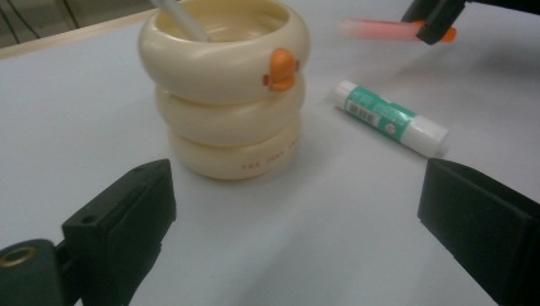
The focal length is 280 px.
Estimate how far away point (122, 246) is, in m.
0.063
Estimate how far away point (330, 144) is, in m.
0.229
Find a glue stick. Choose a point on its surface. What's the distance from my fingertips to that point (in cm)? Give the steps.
Where the fingertips would meet: pixel (293, 171), depth ≈ 11.4 cm
Glue stick: pixel (404, 125), depth ≈ 21.5 cm
Ahead = object depth - fingertip depth = 21.5 - 11.4 = 10.1 cm
Right of the fingertips ≈ 9.5 cm
Down from the fingertips ≈ -2.9 cm
Total distance = √(ahead² + right² + down²) = √(10.1² + 9.5² + (-2.9)²) = 14.2 cm
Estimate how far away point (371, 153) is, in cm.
22.2
